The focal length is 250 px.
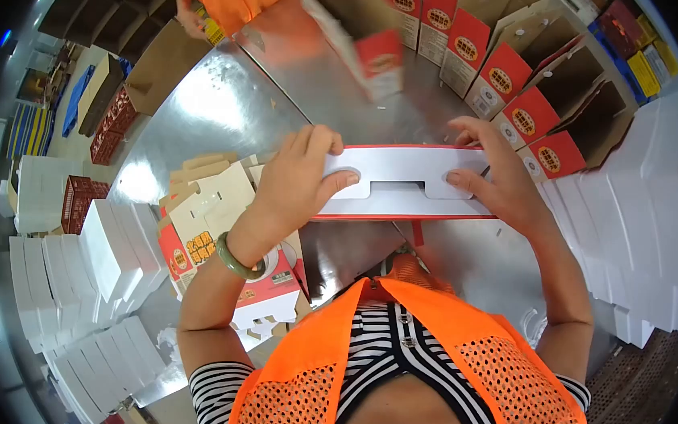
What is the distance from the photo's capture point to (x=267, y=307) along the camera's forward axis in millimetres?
530

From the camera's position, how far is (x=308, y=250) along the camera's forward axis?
1.996 feet

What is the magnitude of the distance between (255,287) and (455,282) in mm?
482

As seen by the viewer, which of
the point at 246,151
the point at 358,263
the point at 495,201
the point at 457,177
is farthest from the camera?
the point at 246,151

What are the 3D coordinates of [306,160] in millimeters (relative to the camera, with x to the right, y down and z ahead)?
(-34, -55, 257)

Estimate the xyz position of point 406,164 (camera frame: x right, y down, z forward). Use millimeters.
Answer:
(81, -57, 286)

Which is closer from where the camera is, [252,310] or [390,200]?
[390,200]

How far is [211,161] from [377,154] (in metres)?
0.442

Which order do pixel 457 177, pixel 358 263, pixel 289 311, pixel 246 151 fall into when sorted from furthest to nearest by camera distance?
pixel 246 151
pixel 358 263
pixel 289 311
pixel 457 177

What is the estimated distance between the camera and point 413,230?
1.849ft

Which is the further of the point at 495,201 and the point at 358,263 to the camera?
the point at 358,263

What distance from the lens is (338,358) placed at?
0.201 m

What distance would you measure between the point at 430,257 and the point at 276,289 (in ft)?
1.194

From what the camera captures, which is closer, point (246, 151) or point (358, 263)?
point (358, 263)

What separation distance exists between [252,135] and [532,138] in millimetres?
693

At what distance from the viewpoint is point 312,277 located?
23.53 inches

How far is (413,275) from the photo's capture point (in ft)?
1.637

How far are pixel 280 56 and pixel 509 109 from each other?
2.096 ft

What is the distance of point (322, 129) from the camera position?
0.258 meters

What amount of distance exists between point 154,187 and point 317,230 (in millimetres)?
1797

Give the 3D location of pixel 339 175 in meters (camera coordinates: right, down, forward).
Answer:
(0.000, -0.042, 0.283)

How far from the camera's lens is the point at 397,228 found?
574 mm

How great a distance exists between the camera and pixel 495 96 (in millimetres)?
410
